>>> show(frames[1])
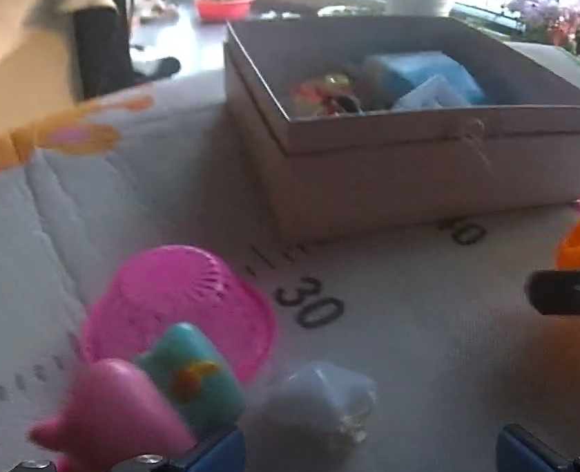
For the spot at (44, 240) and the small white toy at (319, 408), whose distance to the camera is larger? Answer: Farther: the spot at (44, 240)
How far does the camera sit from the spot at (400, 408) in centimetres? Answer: Approximately 18.2 centimeters.
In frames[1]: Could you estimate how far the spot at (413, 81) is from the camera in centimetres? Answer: It's about 33.5 centimeters away.
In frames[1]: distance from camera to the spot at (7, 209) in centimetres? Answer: 29.3 centimeters or so.
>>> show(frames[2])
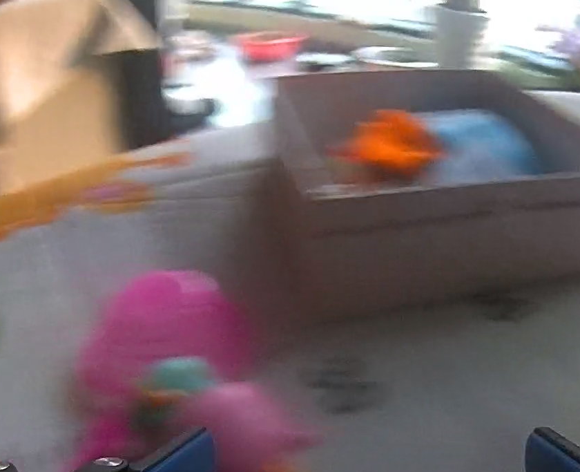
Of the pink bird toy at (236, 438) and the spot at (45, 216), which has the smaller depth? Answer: The pink bird toy at (236, 438) is closer.
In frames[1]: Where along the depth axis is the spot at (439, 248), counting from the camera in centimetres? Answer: That's 25.6 centimeters.
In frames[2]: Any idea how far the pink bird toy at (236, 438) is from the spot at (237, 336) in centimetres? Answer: roughly 8.2 centimeters
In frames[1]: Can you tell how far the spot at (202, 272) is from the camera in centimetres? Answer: Somewhere near 18.5 centimeters.
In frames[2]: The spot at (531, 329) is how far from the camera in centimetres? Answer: Roughly 23.6 centimeters from the viewpoint.
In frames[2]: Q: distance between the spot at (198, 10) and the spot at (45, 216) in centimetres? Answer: ~356.7 centimeters
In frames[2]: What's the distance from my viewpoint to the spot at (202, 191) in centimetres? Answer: It's about 36.4 centimeters away.
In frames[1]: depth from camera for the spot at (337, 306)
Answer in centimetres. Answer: The spot at (337, 306) sits about 22.5 centimeters away.
